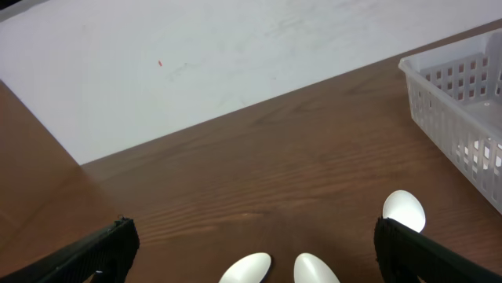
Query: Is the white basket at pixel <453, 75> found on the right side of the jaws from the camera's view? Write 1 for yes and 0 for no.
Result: 1
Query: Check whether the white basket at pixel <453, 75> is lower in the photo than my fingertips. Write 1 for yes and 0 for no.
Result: 0.
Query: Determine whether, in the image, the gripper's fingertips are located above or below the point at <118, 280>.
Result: Above.
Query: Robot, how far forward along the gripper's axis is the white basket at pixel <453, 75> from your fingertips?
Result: 27.0cm.
